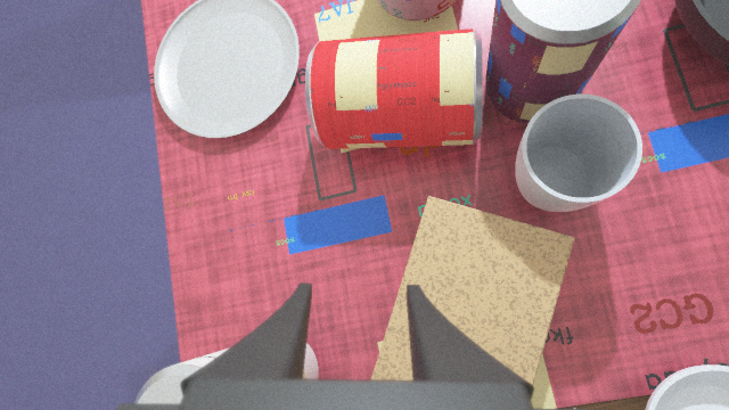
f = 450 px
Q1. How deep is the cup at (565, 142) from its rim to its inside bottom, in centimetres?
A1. 7.4

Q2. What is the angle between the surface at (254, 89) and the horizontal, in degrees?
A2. 0

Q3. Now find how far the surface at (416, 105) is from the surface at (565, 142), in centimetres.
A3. 11.1

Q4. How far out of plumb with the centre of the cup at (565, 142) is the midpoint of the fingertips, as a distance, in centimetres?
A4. 12.0

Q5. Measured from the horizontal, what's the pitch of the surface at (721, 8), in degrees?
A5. 0

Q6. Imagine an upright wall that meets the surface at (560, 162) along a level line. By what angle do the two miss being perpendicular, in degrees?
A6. 0

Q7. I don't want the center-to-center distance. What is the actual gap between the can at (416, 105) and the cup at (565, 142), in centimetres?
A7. 2.5

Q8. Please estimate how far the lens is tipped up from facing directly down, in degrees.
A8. 15

